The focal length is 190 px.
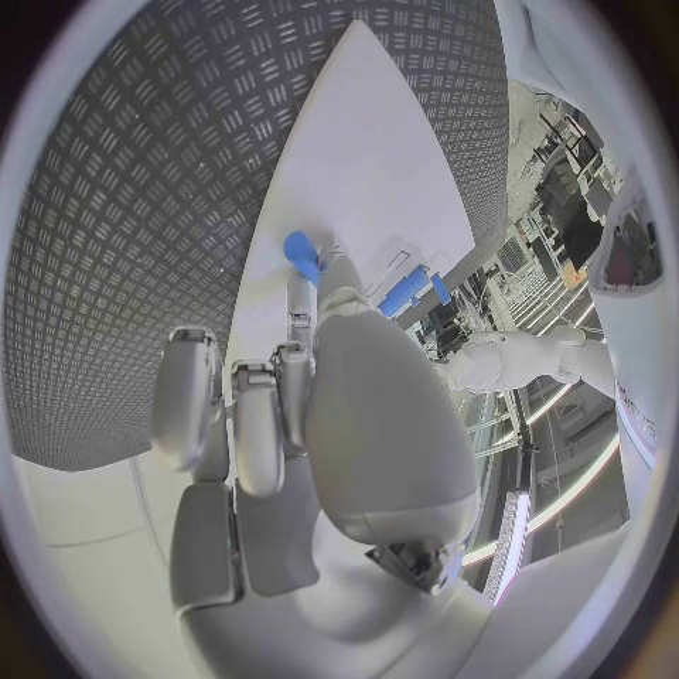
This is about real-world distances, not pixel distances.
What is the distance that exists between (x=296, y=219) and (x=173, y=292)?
3.06 inches

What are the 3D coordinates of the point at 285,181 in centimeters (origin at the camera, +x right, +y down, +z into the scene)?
(-2.1, -5.6, 7.3)

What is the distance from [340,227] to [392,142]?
5.2cm

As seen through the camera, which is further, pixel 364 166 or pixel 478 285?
pixel 478 285

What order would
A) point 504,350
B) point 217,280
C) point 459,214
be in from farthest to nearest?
point 504,350 → point 459,214 → point 217,280

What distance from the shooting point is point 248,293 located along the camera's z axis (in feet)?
0.393

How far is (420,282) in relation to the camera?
0.182 metres

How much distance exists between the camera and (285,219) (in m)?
0.089

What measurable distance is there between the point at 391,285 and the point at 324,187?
133mm

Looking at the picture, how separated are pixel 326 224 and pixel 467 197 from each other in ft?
0.540

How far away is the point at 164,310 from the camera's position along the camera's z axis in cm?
9.0

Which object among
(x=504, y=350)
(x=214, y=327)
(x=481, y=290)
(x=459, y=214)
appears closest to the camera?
(x=214, y=327)

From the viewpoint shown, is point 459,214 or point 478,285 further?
point 478,285

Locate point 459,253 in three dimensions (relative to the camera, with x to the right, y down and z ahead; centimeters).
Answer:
(22.1, -12.0, 27.9)

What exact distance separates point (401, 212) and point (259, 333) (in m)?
0.146

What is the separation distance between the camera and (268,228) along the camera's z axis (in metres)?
0.089

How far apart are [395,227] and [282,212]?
0.309 feet

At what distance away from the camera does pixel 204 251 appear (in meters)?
0.081

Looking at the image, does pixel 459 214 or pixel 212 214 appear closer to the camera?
pixel 212 214

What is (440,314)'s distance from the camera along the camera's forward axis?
5.612 feet

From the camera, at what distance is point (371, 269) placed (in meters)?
0.174

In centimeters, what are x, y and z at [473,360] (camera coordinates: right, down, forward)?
(29.6, 3.5, 33.7)

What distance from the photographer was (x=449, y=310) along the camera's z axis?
5.446 feet
